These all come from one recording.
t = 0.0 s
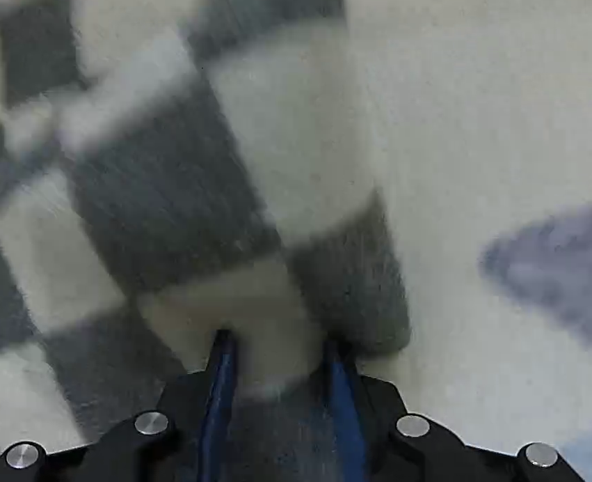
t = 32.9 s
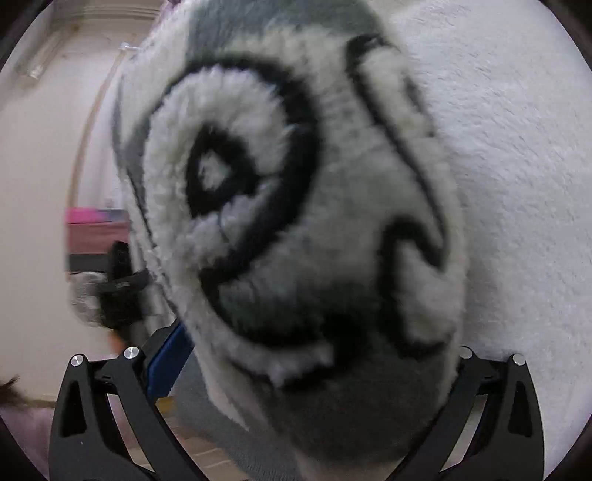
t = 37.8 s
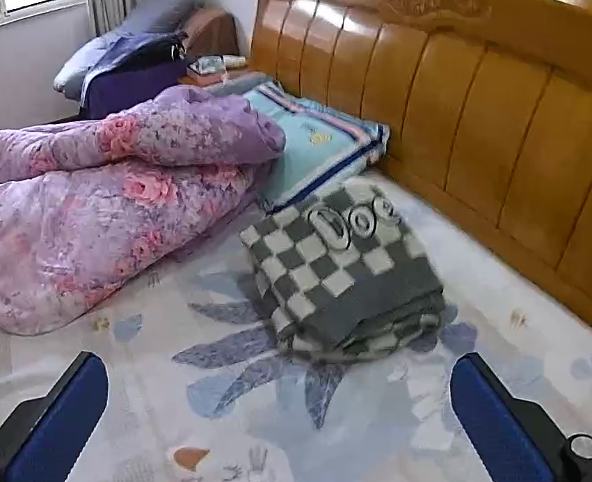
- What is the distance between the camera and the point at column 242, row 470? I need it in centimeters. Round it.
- Around 56cm.
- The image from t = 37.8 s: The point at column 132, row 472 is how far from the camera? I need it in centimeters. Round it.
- Close to 53cm.
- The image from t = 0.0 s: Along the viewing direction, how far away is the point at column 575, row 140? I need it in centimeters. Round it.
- Roughly 11cm from the viewpoint.
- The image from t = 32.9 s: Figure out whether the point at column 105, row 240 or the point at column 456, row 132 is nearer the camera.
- The point at column 456, row 132 is closest.
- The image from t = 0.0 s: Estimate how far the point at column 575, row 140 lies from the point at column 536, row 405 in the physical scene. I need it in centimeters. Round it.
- Looks like 8cm.
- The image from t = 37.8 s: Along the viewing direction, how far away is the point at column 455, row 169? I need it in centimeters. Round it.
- The point at column 455, row 169 sits about 96cm away.
